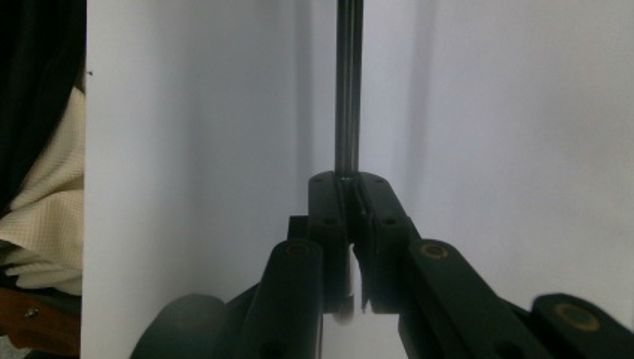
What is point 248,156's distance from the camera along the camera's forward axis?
0.16 m

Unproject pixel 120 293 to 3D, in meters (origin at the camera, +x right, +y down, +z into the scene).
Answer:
(-0.102, 0.060, 0.167)

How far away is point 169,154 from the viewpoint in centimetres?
15.9

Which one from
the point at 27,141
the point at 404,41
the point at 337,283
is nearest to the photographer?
the point at 337,283

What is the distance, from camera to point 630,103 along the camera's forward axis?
6.03 inches

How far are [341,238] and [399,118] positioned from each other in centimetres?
9.8

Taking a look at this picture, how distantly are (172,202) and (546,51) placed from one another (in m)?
0.19

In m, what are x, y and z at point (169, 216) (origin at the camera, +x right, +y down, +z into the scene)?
(-0.074, 0.019, 0.162)

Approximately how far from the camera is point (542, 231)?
160 mm

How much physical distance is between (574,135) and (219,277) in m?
0.19

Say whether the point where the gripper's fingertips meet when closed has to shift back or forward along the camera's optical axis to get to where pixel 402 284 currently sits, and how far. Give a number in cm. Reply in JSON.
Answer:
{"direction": "back", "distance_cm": 4.1}

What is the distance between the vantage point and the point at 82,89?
0.724 ft

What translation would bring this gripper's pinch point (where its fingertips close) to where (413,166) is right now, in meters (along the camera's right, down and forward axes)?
(0.038, -0.012, 0.046)

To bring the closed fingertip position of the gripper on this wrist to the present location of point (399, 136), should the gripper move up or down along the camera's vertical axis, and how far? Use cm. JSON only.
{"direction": "up", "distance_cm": 2.7}

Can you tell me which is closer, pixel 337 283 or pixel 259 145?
pixel 337 283

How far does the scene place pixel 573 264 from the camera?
162 millimetres

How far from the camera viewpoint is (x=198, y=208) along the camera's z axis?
0.16 meters

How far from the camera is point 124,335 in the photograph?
170 mm

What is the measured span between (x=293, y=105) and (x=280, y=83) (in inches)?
0.49

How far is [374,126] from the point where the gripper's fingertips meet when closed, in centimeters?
5.8

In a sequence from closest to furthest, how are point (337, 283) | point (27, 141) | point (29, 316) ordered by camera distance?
point (337, 283) < point (27, 141) < point (29, 316)

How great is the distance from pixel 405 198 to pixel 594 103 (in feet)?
0.33

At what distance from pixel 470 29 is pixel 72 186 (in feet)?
0.87

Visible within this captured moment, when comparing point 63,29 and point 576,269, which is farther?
point 63,29

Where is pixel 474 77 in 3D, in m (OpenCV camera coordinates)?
(0.075, -0.048, 0.153)

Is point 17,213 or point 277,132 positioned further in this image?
point 17,213

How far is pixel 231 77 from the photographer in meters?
0.15
